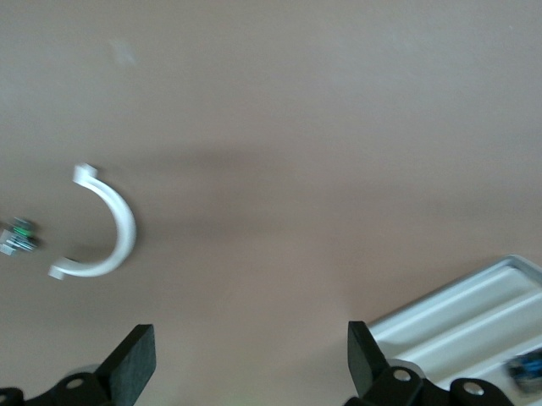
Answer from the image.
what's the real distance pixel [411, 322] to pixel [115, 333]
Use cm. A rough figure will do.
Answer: around 51 centimetres
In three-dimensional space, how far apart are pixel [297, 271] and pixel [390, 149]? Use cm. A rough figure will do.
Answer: around 24 centimetres
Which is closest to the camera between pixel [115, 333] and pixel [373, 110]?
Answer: pixel [373, 110]
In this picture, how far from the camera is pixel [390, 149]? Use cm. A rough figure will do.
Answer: around 47 centimetres
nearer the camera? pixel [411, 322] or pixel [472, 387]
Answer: pixel [472, 387]
